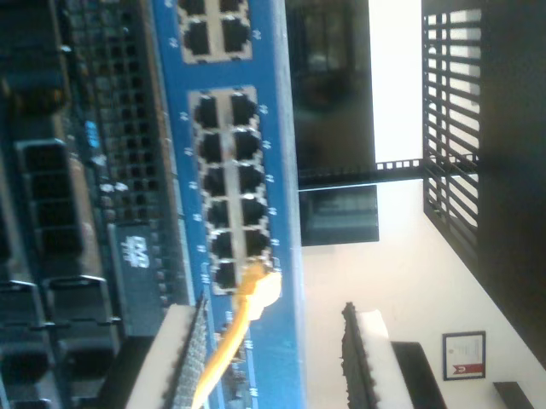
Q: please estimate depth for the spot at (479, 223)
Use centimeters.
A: 43.7
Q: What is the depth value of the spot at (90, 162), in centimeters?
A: 19.3
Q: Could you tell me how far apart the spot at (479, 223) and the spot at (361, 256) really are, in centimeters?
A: 280.2
